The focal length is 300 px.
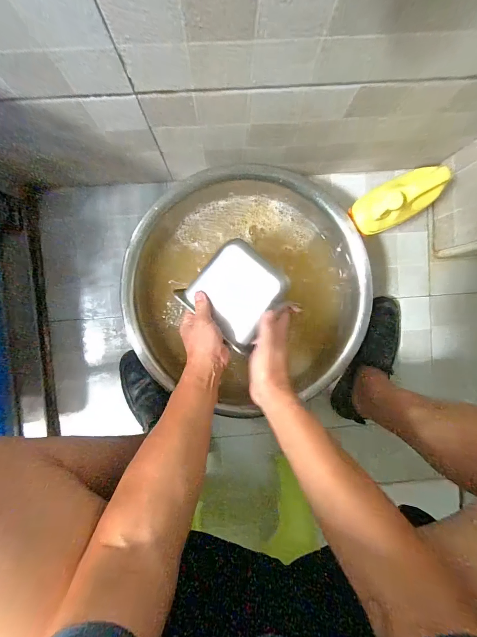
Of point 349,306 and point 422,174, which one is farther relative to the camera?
point 349,306

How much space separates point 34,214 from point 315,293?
614mm

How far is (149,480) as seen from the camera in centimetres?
33.6

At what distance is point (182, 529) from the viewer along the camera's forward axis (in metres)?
0.320

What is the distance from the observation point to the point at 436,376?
2.424 feet

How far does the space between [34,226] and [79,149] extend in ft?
0.619

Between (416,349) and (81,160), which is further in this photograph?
(416,349)

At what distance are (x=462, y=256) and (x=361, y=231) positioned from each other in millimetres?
282

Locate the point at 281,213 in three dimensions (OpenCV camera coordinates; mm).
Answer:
(87, -213, 618)

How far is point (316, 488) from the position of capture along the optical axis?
1.162 feet

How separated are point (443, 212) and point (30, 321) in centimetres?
93.2

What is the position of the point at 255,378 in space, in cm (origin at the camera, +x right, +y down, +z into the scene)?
(2.4, 8.3, 42.5)

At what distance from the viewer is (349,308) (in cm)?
61.2

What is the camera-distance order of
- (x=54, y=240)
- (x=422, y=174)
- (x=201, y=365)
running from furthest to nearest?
(x=54, y=240), (x=422, y=174), (x=201, y=365)

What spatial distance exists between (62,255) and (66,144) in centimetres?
23.3

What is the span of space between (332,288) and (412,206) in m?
0.194

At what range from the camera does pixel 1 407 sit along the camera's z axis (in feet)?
1.813

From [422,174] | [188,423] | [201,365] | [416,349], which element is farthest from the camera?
[416,349]

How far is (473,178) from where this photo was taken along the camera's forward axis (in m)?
0.602

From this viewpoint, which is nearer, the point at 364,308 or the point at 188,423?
the point at 188,423

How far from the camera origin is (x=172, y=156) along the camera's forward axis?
675mm

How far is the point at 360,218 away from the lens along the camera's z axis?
549 mm

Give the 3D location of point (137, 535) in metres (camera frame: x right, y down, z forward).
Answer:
(-0.099, 0.213, 0.297)
